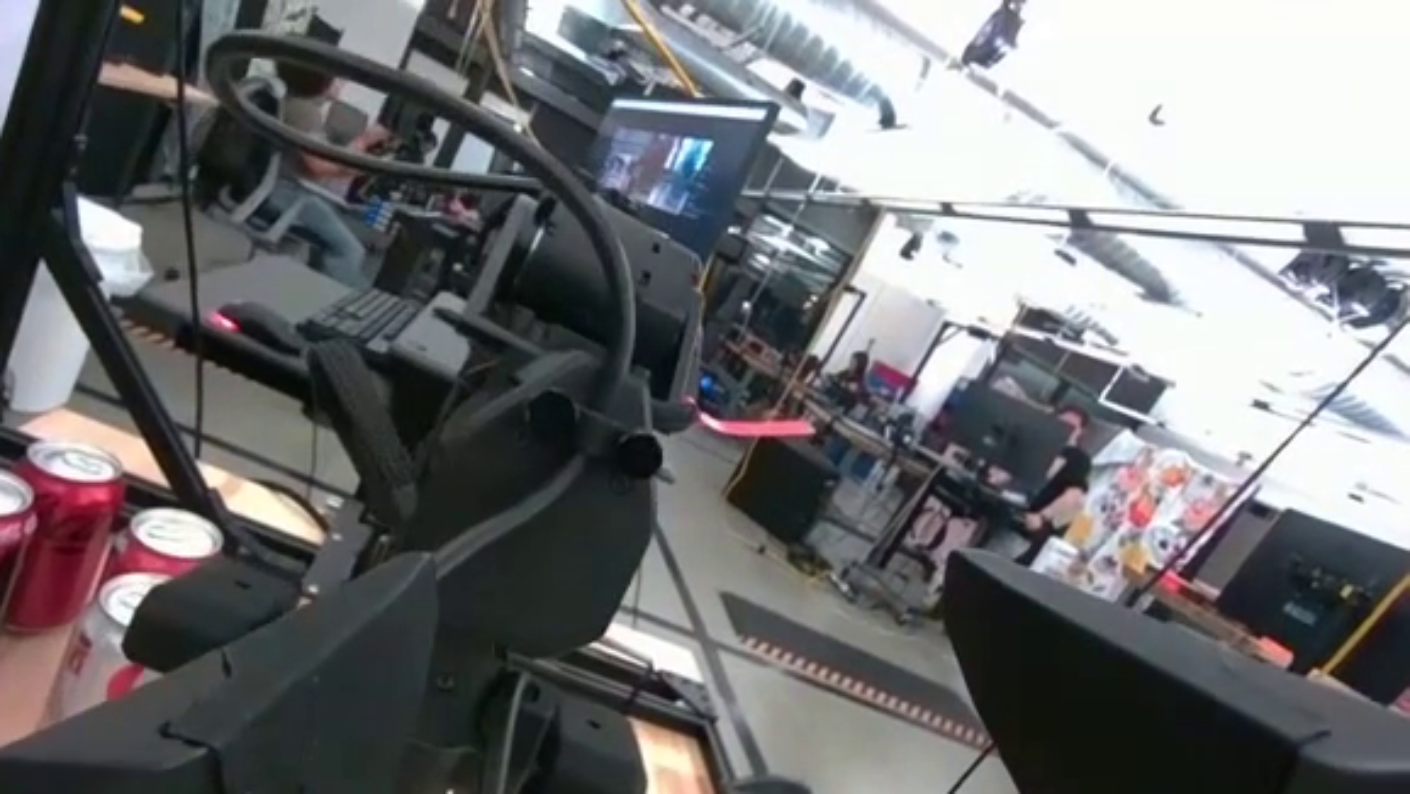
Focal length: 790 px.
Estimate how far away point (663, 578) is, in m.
3.50
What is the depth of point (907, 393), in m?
5.27
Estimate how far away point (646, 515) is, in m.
0.21
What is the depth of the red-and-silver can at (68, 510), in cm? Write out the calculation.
Real size ~ 12.7 cm
Endpoints: (57, 626), (75, 444)
Apparent size = sqrt((75 - 57)**2 + (626 - 444)**2) = 183 px
Depth = focal length * real size / apparent size = 790 * 12.7 / 183 = 54.8 cm
